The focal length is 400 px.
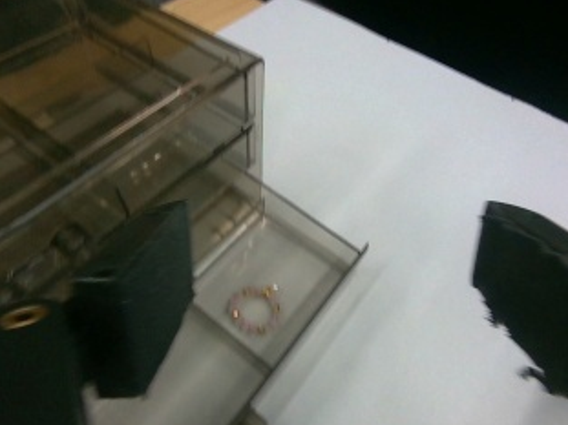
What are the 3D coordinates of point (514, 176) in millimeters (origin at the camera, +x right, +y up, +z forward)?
(168, 27, 283)

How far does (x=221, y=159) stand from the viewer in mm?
195

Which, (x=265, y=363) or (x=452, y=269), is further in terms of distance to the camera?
(x=452, y=269)

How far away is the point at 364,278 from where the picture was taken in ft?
0.76

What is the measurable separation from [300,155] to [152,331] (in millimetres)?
222

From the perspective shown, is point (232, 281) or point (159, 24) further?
point (232, 281)

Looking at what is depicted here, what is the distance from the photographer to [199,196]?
19.5 cm

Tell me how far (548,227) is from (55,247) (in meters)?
0.14

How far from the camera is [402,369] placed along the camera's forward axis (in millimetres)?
202

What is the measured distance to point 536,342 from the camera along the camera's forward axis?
74mm

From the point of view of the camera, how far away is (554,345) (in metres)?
0.07

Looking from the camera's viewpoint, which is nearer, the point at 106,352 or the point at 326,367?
the point at 106,352

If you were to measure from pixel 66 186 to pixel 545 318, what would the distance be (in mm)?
136

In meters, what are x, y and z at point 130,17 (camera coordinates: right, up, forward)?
(-0.077, 0.099, 0.202)

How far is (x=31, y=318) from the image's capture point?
65 mm

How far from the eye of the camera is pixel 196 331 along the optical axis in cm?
20.7

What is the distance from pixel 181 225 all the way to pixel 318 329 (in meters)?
0.14

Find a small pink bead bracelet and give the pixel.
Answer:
[254, 309]
